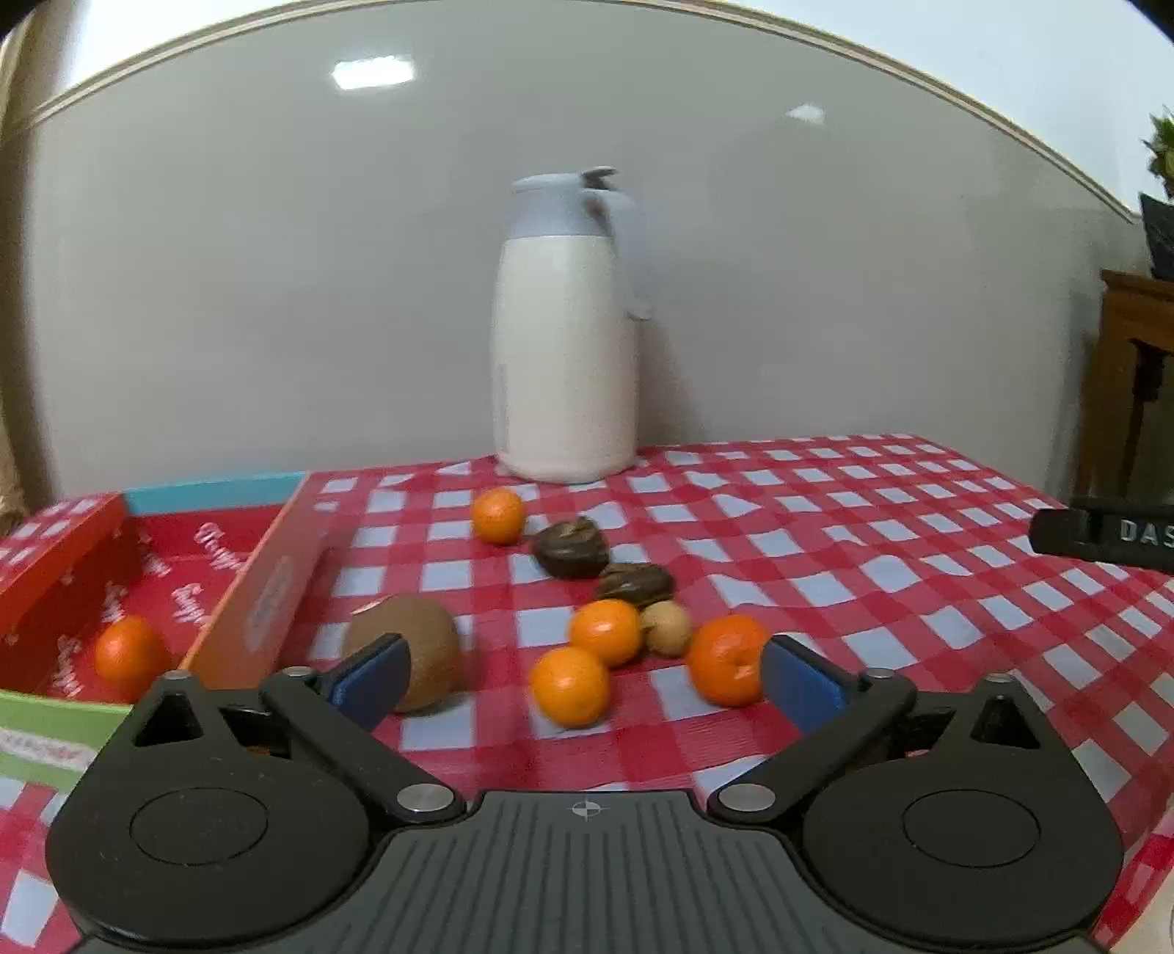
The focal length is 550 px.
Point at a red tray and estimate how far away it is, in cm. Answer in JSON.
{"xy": [274, 579], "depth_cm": 24.8}
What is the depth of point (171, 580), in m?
0.295
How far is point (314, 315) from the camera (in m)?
0.493
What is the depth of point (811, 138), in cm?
51.4
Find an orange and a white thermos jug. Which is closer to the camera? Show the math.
Orange: at (130, 654), depth: about 17.8 cm
White thermos jug: at (565, 330), depth: about 41.8 cm
Compare the depths: 17.8 < 41.8
Closer to the camera: orange
